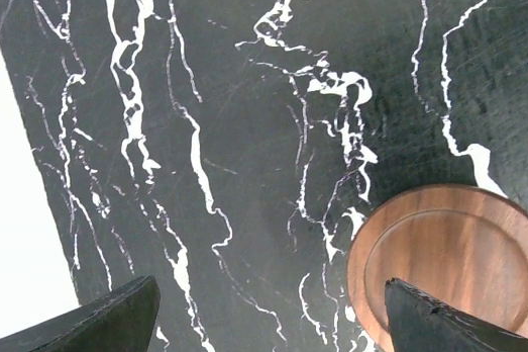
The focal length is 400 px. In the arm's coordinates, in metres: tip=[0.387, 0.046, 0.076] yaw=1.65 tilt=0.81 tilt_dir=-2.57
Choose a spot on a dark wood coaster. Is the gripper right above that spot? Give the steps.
Dark wood coaster: at (457, 242)
Where the gripper would land: (325, 254)
Gap right in the image ≈ 0.062 m
Gap up in the image ≈ 0.013 m
Image right, in the arm's axes = (cos(yaw), sin(yaw)) = (cos(1.65), sin(1.65)) = (-0.079, 0.997)
Image up, in the arm's axes = (-sin(yaw), cos(yaw)) = (-0.997, -0.079)
Move = gap right × image right + gap up × image up = 0.062 × (-0.079, 0.997) + 0.013 × (-0.997, -0.079) = (-0.018, 0.061) m
Target = tip + move = (0.387, 0.046) + (-0.018, 0.061) = (0.369, 0.107) m
Length of the move = √((-0.018)² + 0.061²) = 0.064 m
Lined up (within 0.02 m)? 0.064 ≥ 0.02, so no
